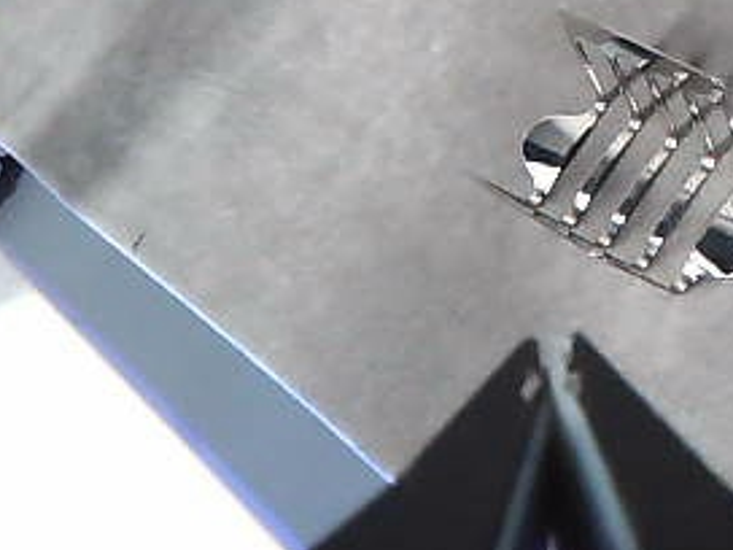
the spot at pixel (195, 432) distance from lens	0.561 m.
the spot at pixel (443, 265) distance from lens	0.507 m.
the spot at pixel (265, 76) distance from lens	0.596 m.
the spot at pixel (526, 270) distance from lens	0.485 m.
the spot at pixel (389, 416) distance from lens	0.497 m.
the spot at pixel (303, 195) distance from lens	0.559 m.
